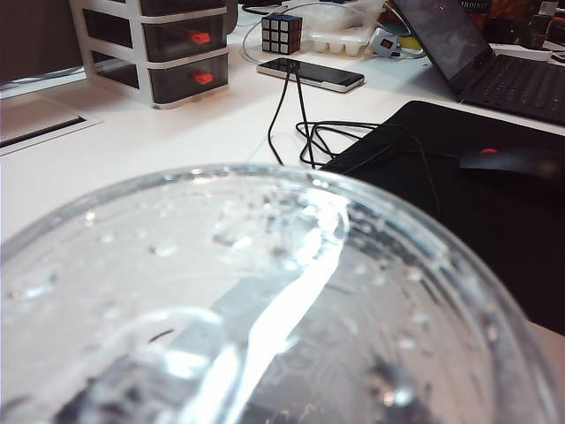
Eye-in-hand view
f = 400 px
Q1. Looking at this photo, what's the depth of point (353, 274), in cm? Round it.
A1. Seen from the camera, point (353, 274) lies at a depth of 24cm.

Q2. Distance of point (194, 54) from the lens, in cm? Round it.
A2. Point (194, 54) lies at roughly 50cm from the camera.

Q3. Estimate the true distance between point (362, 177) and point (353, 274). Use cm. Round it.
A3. The Euclidean distance from point (362, 177) to point (353, 274) measures 15cm.

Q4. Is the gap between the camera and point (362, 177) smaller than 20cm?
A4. no

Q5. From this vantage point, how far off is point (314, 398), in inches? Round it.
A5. Along the camera's viewing axis, point (314, 398) is 7in out.

